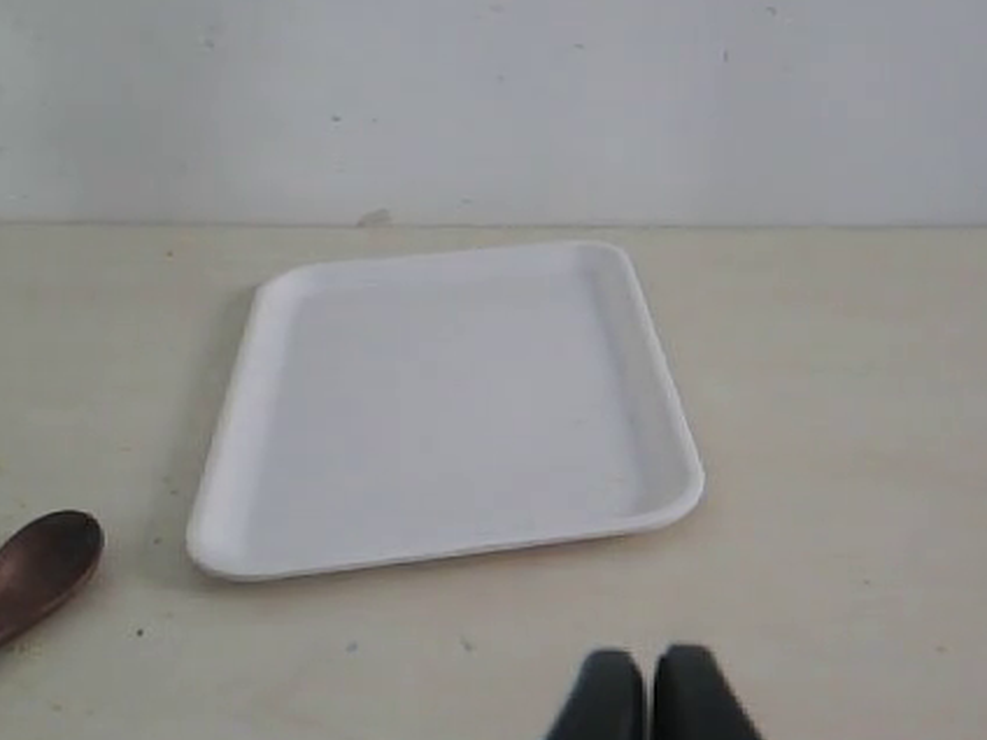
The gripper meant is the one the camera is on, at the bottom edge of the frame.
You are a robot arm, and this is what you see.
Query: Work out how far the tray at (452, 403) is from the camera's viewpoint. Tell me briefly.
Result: Maybe 520 mm.
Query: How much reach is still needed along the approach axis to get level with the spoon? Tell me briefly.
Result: About 276 mm, forward only.
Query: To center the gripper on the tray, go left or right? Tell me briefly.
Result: My answer: left.
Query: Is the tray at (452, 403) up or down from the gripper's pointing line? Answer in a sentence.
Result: Move down.
